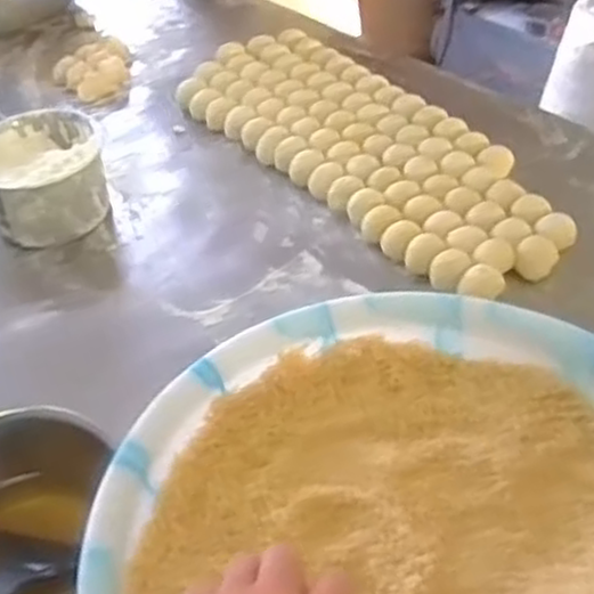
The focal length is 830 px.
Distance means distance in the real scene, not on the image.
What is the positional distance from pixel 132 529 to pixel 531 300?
1.502 ft

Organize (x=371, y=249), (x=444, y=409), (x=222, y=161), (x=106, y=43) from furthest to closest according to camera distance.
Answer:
(x=106, y=43), (x=222, y=161), (x=371, y=249), (x=444, y=409)

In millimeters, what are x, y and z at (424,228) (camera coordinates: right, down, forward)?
(130, -71, 860)

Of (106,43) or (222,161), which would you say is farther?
(106,43)

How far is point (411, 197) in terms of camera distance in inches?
35.39

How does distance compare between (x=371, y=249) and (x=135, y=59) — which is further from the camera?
(x=135, y=59)

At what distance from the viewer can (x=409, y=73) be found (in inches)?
43.35

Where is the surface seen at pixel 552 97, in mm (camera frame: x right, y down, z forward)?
(617, -484, 2034)

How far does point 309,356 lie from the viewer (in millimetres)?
637

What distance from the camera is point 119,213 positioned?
936 mm

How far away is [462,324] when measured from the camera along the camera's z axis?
63.6cm

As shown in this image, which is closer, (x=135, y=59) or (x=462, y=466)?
(x=462, y=466)

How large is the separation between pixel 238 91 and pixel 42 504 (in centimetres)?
59.4

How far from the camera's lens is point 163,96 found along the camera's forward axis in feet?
3.681

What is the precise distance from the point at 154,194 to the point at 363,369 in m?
0.427

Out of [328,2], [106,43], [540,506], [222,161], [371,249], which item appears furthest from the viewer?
[328,2]

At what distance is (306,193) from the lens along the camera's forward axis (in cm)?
93.6

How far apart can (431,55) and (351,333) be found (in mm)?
2003

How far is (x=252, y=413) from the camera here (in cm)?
61.5

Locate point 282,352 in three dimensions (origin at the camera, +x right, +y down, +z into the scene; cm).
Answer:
(-1.2, 4.2, 62.6)

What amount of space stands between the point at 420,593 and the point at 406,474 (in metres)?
0.081

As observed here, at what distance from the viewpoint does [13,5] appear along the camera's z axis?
1201mm

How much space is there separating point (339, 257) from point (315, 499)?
0.343m
